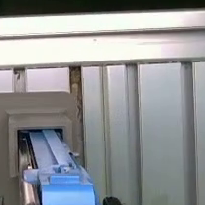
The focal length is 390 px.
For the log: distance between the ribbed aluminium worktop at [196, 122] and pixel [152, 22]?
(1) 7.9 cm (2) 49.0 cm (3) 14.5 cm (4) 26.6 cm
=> 1
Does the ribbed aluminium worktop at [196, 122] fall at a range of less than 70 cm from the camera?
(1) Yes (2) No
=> 1
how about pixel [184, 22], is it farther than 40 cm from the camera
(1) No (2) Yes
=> 1
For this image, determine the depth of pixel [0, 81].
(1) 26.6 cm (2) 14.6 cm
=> 1
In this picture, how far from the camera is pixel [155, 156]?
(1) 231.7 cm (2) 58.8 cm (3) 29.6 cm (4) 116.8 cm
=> 3
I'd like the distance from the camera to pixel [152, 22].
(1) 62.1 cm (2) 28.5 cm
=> 2
